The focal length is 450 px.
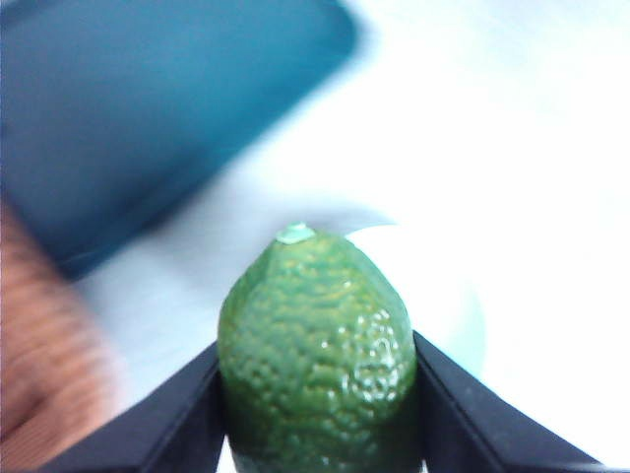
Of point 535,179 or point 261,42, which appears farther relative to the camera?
point 535,179

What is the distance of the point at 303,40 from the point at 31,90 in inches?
6.97

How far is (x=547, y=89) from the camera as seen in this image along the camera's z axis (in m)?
0.373

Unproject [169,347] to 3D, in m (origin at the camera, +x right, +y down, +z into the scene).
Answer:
(-0.090, 0.065, 0.265)

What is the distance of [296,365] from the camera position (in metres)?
0.090

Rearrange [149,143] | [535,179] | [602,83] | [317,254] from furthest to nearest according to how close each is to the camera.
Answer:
[602,83]
[535,179]
[149,143]
[317,254]

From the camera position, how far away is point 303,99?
31.5 cm

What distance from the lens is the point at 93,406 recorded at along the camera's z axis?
0.200 metres

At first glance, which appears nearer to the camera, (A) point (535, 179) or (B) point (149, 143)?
(B) point (149, 143)

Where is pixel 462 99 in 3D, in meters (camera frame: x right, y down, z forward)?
(0.109, -0.108, 0.350)

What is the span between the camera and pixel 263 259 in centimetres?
10.9

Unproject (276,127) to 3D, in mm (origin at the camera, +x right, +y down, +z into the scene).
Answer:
(-32, -75, 306)

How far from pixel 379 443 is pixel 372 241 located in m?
0.222

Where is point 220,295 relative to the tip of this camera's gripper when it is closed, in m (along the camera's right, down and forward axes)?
(-0.064, 0.006, 0.155)

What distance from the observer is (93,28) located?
0.284 meters

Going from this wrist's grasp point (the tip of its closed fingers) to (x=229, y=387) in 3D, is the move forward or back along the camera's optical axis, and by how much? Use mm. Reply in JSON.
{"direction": "back", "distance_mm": 26}

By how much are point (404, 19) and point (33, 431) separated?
363mm

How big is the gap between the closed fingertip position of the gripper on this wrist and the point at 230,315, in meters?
0.032

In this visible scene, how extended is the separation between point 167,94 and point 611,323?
370 mm

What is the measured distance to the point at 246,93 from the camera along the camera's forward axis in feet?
0.997

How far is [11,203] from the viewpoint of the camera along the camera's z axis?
0.255 m

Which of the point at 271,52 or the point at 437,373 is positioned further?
the point at 271,52

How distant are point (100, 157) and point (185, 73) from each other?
7.7cm

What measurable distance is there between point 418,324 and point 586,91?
25.5 centimetres

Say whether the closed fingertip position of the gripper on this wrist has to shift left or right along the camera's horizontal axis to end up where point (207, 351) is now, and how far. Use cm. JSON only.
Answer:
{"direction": "left", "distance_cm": 2.9}

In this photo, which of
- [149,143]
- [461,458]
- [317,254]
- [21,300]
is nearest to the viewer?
[461,458]

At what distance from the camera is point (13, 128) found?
262mm
